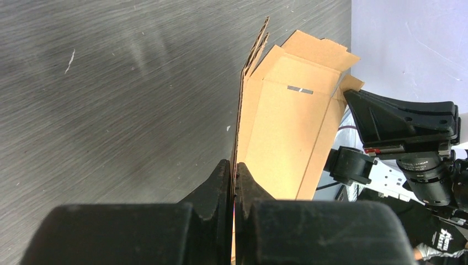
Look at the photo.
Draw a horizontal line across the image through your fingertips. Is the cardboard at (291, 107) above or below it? Above.
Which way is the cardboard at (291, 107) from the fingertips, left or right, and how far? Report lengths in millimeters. right by 75
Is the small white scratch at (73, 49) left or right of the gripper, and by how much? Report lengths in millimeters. left by 155
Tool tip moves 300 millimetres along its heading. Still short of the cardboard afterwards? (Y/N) N.
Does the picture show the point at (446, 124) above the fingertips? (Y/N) Y.
